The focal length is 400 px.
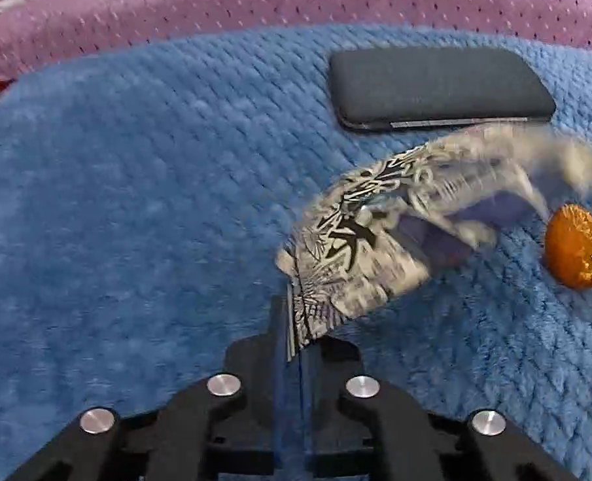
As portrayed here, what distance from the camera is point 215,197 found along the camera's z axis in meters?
0.199

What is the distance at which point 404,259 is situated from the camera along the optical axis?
105mm

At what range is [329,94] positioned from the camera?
250 millimetres

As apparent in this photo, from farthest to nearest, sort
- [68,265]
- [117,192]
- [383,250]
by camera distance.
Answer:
[117,192], [68,265], [383,250]

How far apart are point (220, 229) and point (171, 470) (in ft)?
0.447

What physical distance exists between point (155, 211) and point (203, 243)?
35 mm

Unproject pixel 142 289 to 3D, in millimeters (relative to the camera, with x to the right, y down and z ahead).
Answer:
(-66, 22, 165)

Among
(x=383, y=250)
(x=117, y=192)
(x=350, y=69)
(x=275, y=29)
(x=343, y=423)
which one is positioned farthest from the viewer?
(x=275, y=29)

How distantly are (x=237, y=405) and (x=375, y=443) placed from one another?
0.096 ft

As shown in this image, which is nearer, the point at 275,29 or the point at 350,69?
the point at 350,69

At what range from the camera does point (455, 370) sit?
0.132 metres

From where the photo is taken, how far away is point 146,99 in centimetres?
26.1

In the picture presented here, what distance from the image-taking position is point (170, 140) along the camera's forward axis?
0.761ft

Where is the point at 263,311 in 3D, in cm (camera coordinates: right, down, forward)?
(-1.3, 2.8, 15.6)

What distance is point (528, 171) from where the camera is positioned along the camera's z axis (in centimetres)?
10.0

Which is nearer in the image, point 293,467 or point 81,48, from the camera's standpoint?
point 293,467

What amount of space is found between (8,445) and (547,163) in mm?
212

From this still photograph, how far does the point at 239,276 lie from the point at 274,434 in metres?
0.099

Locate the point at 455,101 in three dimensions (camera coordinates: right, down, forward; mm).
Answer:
(99, -84, 225)

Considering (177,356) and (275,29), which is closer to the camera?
(177,356)

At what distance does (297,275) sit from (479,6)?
0.853 metres

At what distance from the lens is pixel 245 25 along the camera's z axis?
2.533 feet

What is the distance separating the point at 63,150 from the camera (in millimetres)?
235
